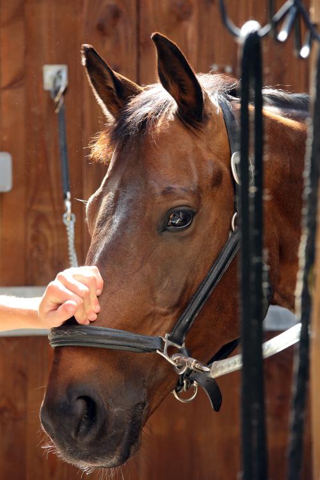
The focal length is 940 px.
Operator: The halter cheek piece @ (184, 322) or the surface at (87, 112), farther from camera?
Robot: the surface at (87, 112)
Operator: What depth does the camera see the bay horse @ (165, 241) at (meters)?
Robot: 1.40 m
Operator: Checking: how far is the bay horse @ (165, 241) from the white lead rope @ (266, 352) (meters)?
Robot: 0.23 m
Operator: Say the depth of the white lead rope. Measure in meters.
Robot: 1.41 m
